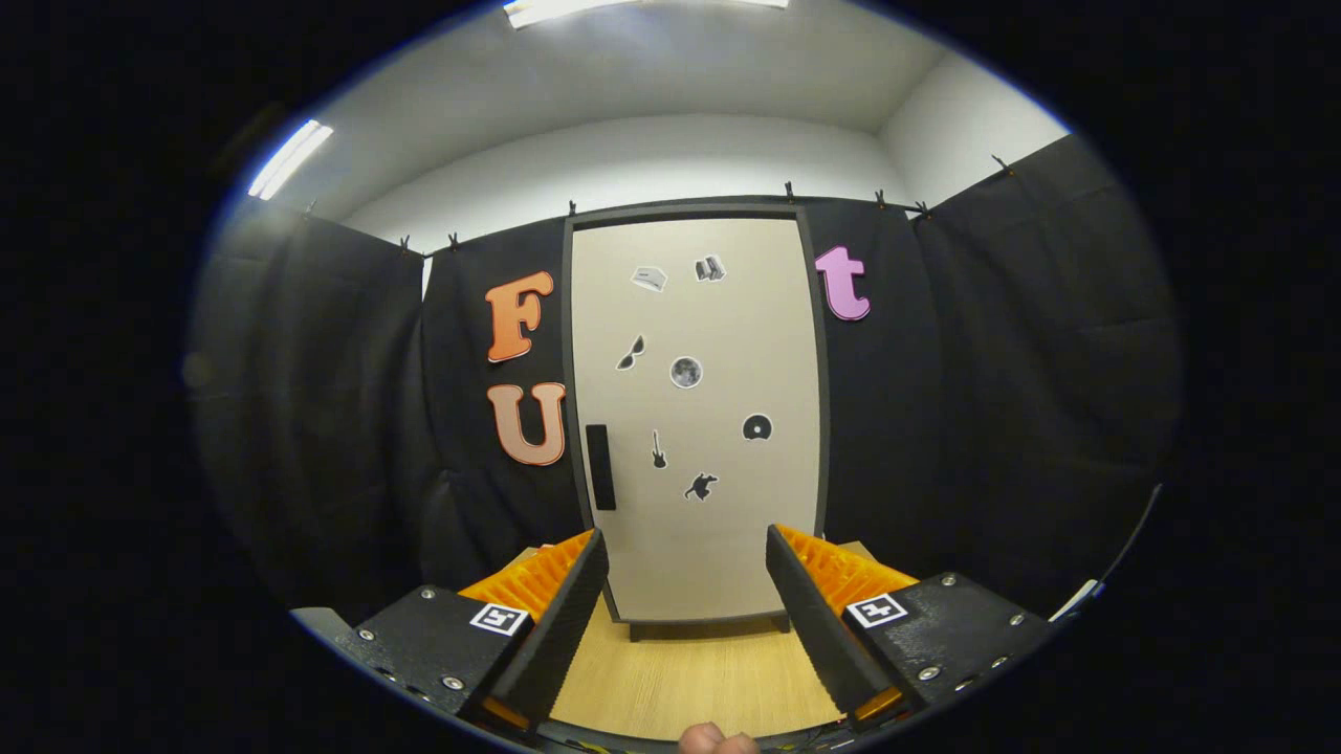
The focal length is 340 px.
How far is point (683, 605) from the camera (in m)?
0.488
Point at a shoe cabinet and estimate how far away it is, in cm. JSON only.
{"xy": [694, 419], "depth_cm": 45.5}
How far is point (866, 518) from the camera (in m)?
0.926
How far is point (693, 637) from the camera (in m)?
0.553
